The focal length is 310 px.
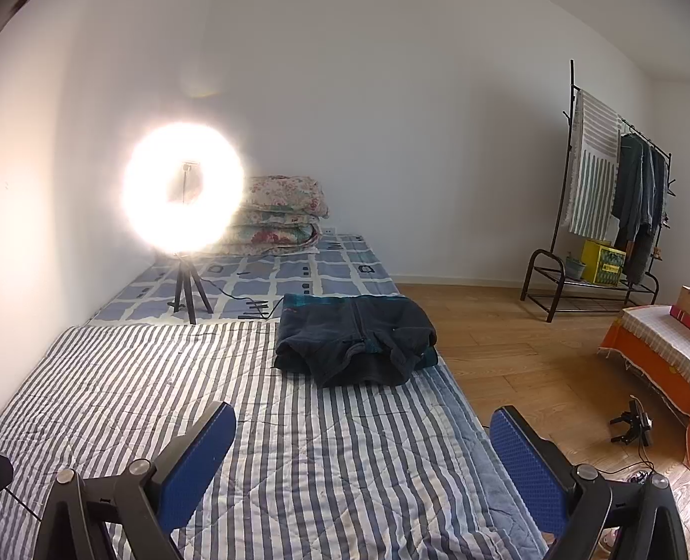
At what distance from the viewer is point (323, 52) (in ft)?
4.716

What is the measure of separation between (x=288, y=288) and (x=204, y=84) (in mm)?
1435

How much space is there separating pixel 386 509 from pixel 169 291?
3.030 ft

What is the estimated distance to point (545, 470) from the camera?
0.202 feet

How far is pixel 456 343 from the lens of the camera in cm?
129.8

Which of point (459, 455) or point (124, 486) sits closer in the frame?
point (124, 486)

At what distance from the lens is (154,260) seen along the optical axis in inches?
48.32

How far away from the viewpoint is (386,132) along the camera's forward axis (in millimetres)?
1668

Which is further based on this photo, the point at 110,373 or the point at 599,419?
the point at 599,419

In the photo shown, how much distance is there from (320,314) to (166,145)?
57.3 cm

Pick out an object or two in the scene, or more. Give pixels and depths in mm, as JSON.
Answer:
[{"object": "clothes rack", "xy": [608, 207], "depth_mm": 1611}]

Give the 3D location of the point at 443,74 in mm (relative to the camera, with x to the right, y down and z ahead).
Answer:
(591, -1323, 1543)

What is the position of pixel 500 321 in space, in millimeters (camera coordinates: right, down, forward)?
(850, 215, 1509)

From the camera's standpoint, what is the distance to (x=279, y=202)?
4.045ft

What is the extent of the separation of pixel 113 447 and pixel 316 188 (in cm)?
124.0

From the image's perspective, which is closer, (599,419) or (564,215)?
(599,419)

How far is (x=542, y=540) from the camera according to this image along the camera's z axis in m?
0.218

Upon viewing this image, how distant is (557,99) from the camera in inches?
63.51
